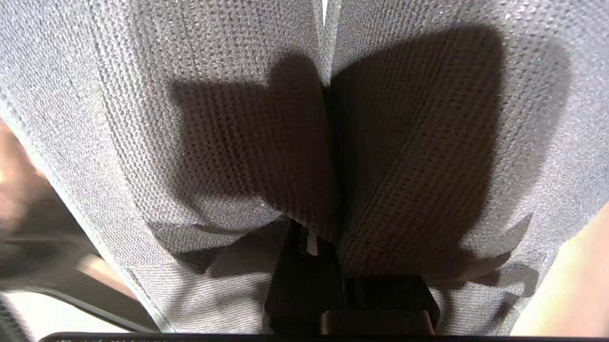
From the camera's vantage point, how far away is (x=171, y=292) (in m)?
0.12
